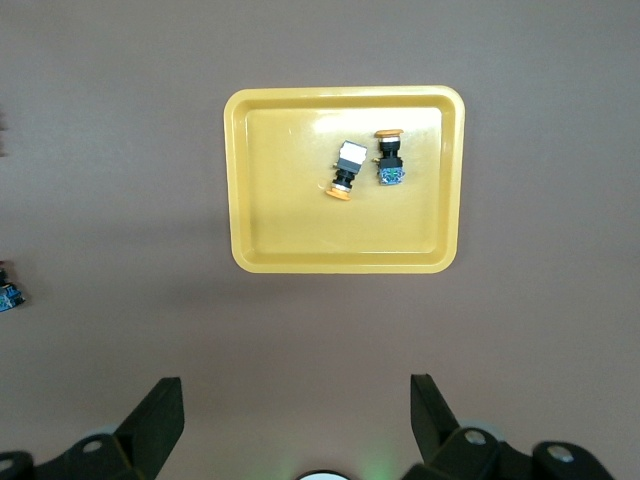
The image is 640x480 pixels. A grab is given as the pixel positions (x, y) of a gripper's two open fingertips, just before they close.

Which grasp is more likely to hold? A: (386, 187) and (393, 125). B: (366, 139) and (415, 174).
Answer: A

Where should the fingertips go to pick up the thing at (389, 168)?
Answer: [[370, 159], [406, 155]]

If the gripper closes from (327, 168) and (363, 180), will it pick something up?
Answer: Yes

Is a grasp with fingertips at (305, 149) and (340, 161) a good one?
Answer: No

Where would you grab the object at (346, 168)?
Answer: [[329, 164], [363, 177]]

